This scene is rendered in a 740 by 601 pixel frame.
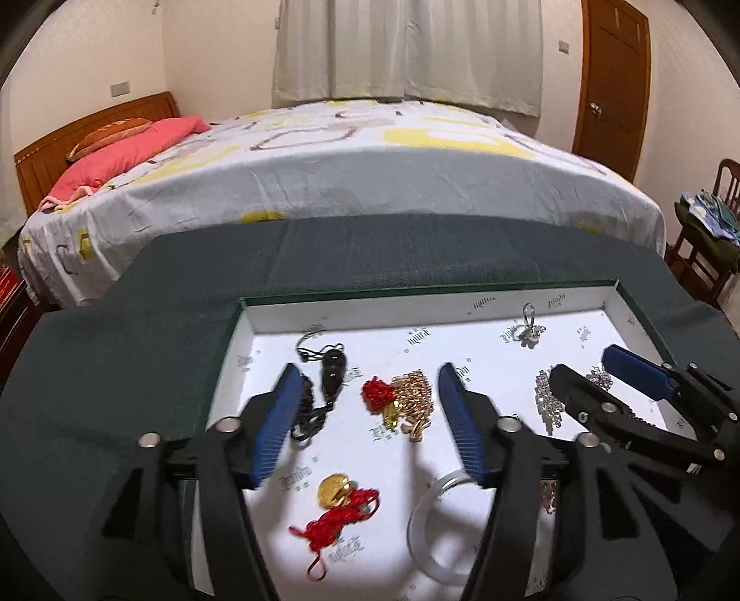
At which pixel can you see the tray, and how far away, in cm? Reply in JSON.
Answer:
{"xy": [462, 298], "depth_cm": 19.6}

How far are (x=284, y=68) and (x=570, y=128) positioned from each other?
76.66 inches

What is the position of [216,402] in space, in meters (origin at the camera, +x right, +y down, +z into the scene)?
(-0.087, 0.059, 0.137)

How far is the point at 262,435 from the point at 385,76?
1.756 meters

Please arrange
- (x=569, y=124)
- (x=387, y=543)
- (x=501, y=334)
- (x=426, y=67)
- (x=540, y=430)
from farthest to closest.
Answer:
(x=569, y=124)
(x=426, y=67)
(x=501, y=334)
(x=540, y=430)
(x=387, y=543)

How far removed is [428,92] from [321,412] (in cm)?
174.7

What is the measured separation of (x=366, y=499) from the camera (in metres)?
0.117

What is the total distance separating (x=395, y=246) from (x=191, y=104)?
2.072 m

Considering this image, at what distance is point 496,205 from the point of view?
15.23 inches

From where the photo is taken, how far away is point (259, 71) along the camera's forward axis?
1.262 m

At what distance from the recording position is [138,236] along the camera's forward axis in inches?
16.65

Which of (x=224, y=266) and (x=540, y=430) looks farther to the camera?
(x=224, y=266)

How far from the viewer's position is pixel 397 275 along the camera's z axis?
0.924 feet

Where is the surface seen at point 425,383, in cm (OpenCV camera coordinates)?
(3.3, 5.1, 16.4)

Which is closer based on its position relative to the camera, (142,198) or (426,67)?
(142,198)

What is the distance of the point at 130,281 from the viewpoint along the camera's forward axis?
0.280m

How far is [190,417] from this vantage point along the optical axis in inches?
5.94

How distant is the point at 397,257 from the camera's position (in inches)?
11.97

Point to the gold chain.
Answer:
[413,400]
